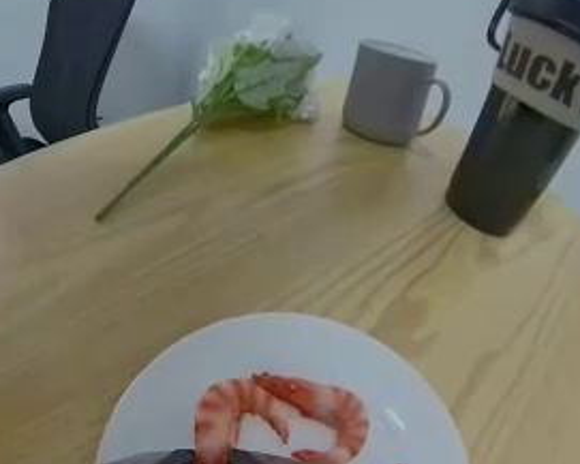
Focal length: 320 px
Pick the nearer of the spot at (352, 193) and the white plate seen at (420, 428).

white plate seen at (420, 428)

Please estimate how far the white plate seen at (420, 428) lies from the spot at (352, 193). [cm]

18.9

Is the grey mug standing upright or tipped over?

Standing upright

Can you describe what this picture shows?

A wooden table holds a white plate with shrimp, a bunch of white flowers with green leaves, a grey mug and a dark tumbler, with a black chair behind it.

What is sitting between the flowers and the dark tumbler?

A grey mug is between the flowers and the tumbler.

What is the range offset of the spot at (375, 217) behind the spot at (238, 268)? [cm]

6.5

